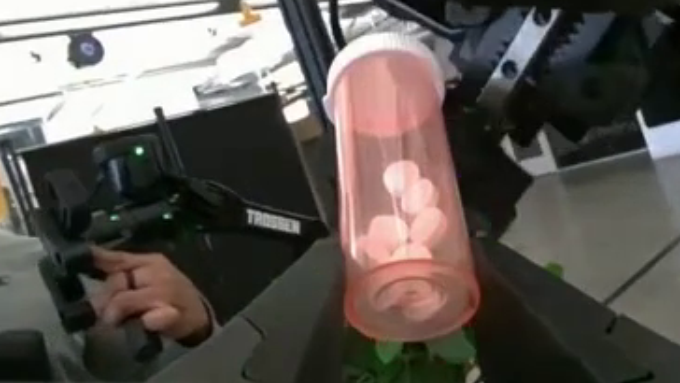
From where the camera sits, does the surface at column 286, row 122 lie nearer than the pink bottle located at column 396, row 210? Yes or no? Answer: No.
